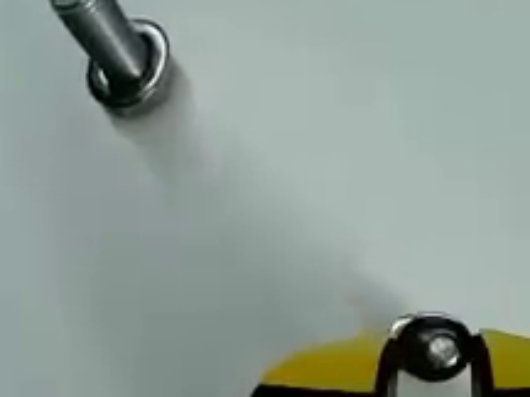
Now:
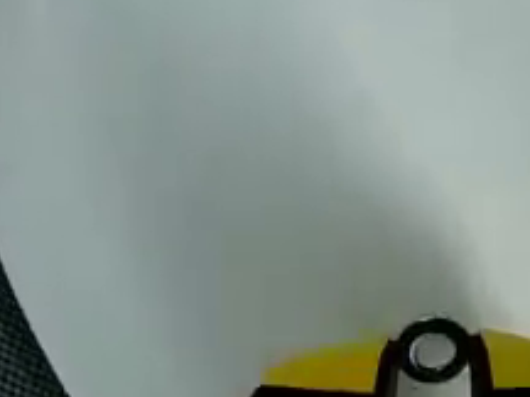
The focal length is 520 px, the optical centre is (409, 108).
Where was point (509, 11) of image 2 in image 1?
[286, 224]
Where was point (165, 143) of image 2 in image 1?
[42, 335]
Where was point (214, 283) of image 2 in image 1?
out of view
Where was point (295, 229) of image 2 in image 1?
out of view
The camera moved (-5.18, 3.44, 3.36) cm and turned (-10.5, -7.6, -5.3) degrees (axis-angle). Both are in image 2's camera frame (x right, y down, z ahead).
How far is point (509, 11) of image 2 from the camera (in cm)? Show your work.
In image 1: (286, 224)
Lens distortion: small
With the camera's turn undone = (286, 224) rotated by (10.5, 7.6, 5.3) degrees = (354, 117)
Disparity in x = 354 - 509 = -155 px
Pixels from centre = 354 - 409 = -55 px
Depth = (focal length * move right - pixels from centre * move ahead) / disparity = (520 * (-5.18) - (-55) * 3.36) / (-155) = (-2693.6 - (-184.8)) / (-155) = -2508.8 / (-155) = 16.2 cm
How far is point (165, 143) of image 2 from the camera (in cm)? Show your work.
In image 1: (42, 335)
Lens distortion: too large to triangulate
Depth by eye ≈ 14.4 cm
